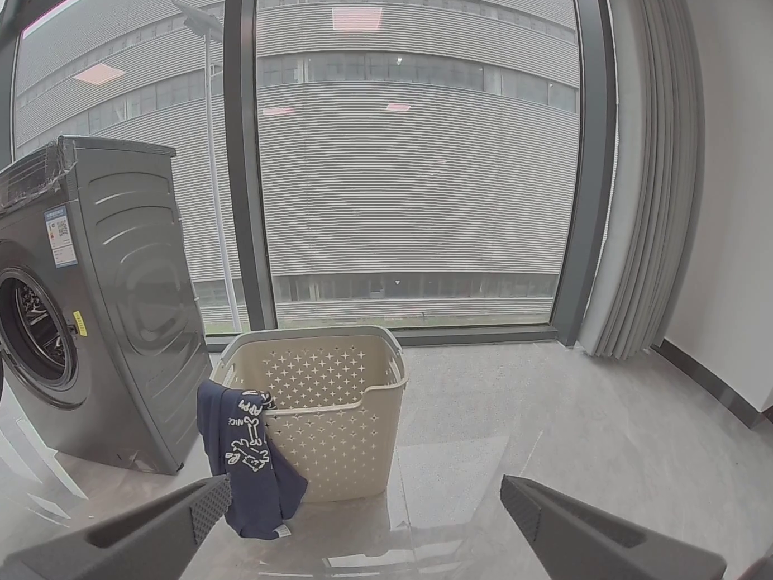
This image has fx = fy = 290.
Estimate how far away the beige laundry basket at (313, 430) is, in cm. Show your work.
True size ≈ 41.5 cm
Endpoints: (306, 328), (318, 501)
Size in the image = sqrt((318 - 306)^2 + (501 - 328)^2) = 173 px
Distance from the camera = focal length * true size / size in the image = 290 * 41.5 / 173 = 69.6 cm
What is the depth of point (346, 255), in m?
1.209
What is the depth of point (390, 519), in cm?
59.7
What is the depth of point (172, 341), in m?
0.704
